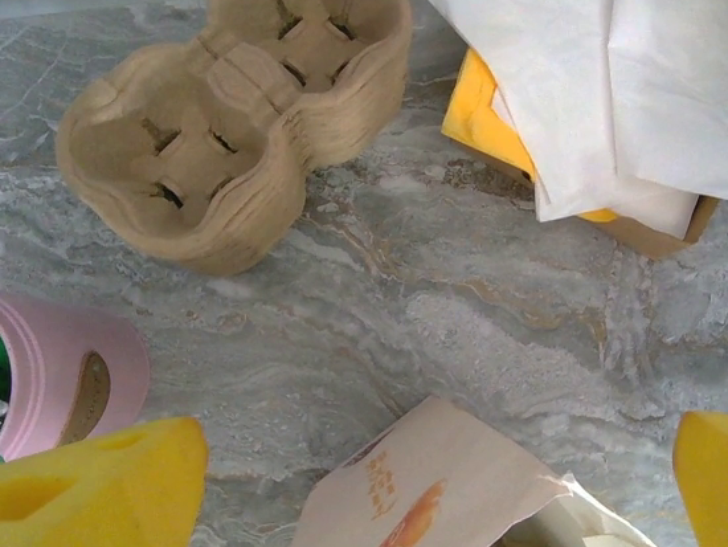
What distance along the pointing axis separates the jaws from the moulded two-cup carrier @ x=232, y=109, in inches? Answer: 8.8 inches
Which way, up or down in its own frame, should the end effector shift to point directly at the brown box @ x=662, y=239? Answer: down
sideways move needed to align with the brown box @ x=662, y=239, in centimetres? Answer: 17.6 centimetres right
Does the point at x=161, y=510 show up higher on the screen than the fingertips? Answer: no
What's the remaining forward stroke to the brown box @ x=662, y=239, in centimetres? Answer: 30.1 centimetres
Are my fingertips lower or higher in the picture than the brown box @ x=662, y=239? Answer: lower
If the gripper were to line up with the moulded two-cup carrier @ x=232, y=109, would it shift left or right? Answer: left
